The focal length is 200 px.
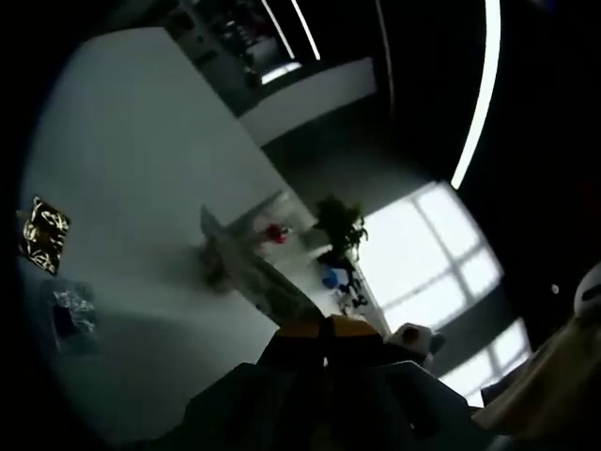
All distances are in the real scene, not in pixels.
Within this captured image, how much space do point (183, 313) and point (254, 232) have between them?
0.16 metres

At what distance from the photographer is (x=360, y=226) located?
46.10 inches

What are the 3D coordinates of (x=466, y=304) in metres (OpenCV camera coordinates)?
(1.788, 0.901, 1.827)

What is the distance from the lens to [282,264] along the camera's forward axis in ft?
2.00

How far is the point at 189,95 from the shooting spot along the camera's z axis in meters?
0.43

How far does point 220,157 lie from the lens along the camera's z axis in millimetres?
521

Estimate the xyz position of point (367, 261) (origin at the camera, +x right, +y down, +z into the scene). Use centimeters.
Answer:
(59.7, 38.2, 243.0)

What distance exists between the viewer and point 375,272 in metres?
2.35

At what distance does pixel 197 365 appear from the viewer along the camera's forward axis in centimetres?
16.6

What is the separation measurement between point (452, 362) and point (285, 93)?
13.006 feet

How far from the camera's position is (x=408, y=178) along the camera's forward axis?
259.9 centimetres

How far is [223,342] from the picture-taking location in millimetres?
232

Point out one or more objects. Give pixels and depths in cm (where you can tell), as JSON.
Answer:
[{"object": "potted plant", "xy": [338, 220], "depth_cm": 109.2}, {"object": "clear-wrapped sachet", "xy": [70, 315]}]

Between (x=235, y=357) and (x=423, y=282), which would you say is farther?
(x=423, y=282)

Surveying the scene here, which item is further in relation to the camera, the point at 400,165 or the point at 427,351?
the point at 400,165

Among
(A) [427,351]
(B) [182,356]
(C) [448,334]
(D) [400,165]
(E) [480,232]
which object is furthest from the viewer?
(D) [400,165]

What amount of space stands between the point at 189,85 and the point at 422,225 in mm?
2666

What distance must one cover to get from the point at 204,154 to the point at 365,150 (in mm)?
2873
